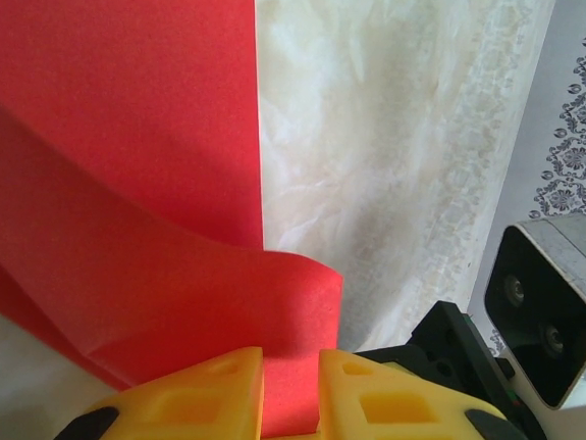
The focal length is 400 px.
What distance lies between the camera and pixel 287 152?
11.4cm

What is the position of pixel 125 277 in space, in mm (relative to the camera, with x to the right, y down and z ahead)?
(-31, 10, 73)

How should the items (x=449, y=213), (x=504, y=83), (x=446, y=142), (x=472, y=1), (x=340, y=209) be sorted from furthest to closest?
1. (x=504, y=83)
2. (x=449, y=213)
3. (x=446, y=142)
4. (x=472, y=1)
5. (x=340, y=209)

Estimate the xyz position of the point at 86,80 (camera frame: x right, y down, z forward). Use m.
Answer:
(-0.033, -0.022, 0.063)

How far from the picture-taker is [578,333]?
9.4cm

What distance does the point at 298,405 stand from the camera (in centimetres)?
10.7

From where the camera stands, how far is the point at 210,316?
0.080 meters

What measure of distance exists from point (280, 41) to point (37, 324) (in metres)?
0.080

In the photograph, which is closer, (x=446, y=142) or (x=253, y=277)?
(x=253, y=277)

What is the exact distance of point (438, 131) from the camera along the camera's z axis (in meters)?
0.229

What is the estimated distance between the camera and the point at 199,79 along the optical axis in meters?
0.079

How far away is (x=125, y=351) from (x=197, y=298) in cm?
1.7

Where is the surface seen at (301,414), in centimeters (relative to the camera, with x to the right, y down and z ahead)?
(0.2, 5.3, 10.9)

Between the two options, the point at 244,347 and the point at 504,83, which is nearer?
the point at 244,347

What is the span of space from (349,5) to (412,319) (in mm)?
239

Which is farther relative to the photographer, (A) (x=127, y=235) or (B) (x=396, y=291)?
(B) (x=396, y=291)

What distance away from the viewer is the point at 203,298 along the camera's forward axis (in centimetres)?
7.8

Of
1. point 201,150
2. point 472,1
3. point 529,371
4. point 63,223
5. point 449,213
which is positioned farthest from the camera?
point 449,213

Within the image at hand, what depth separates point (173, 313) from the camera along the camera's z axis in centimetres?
7.7

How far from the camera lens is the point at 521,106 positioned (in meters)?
0.475

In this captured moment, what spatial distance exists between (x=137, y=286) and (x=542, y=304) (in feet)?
0.330

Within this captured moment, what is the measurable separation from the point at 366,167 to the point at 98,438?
0.427 feet
